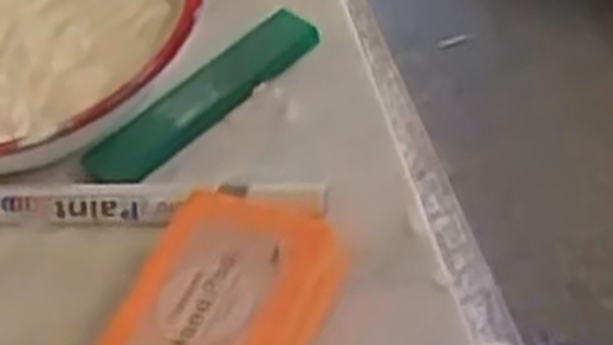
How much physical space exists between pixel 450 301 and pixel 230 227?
0.086 metres

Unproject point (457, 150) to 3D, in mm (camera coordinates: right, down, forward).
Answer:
(187, -27, 1488)

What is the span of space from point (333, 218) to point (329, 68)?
101 millimetres

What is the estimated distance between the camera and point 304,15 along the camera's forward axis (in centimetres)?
55.9

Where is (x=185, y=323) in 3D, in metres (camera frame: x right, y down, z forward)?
(-0.041, 0.051, 0.418)

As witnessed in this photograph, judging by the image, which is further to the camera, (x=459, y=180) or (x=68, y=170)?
(x=459, y=180)

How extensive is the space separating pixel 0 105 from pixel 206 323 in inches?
5.88

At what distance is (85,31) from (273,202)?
0.124m

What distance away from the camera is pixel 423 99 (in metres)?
1.525

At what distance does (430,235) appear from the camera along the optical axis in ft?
1.544

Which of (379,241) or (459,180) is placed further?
(459,180)

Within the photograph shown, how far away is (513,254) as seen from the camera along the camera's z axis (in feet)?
4.598

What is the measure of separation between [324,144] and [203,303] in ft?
0.342

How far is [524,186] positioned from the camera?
146.6 cm

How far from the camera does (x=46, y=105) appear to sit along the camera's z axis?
503 millimetres

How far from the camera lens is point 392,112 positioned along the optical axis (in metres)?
0.525

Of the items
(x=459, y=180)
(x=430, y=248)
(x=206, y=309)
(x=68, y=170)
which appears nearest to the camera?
(x=206, y=309)

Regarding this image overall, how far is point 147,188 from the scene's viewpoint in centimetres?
48.2

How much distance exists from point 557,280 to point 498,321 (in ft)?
3.037

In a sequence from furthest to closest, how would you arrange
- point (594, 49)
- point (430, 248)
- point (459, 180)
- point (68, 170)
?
point (594, 49), point (459, 180), point (68, 170), point (430, 248)

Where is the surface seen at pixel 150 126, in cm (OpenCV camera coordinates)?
(-6.6, -2.0, 51.9)

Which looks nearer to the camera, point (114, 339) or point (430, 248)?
point (114, 339)

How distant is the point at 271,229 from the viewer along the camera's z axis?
44.1cm
